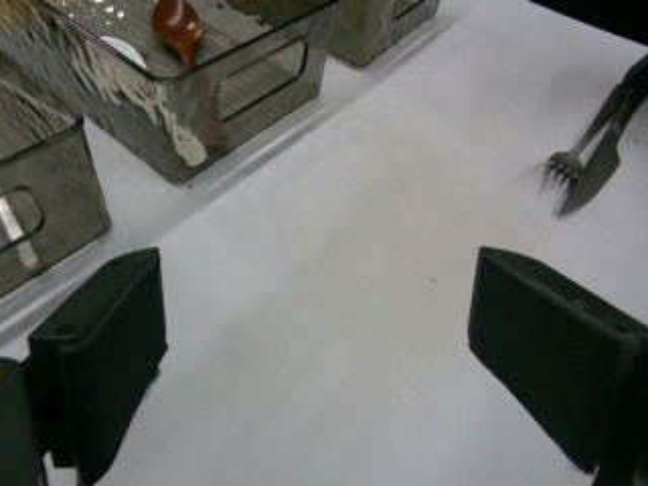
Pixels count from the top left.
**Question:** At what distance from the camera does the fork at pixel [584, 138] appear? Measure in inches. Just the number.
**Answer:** 14.5

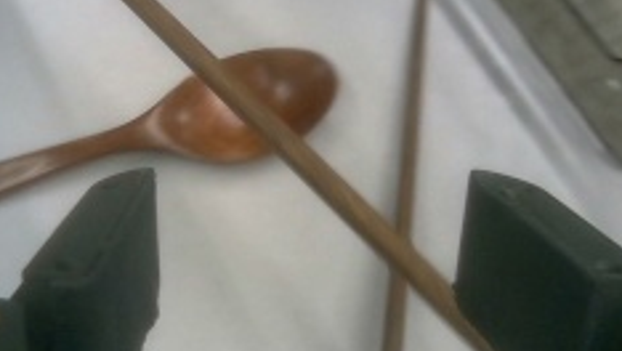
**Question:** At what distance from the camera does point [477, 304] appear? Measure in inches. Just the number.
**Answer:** 3.7

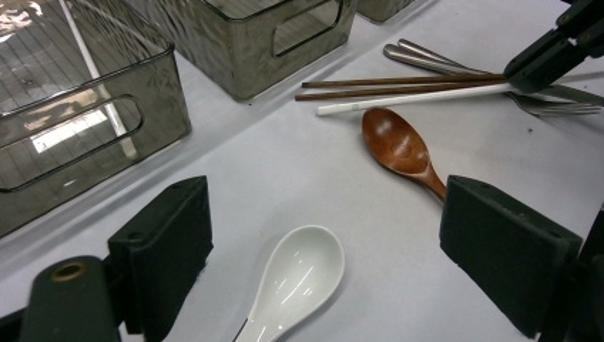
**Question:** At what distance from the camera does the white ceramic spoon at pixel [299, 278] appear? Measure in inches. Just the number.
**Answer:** 7.2

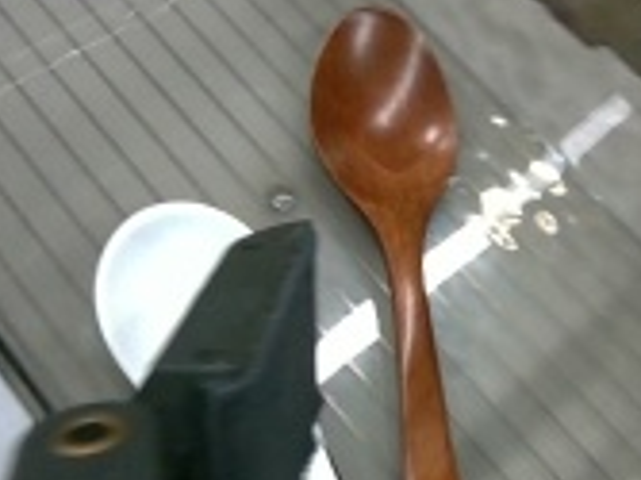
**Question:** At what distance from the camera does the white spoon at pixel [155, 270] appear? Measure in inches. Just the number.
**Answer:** 7.8

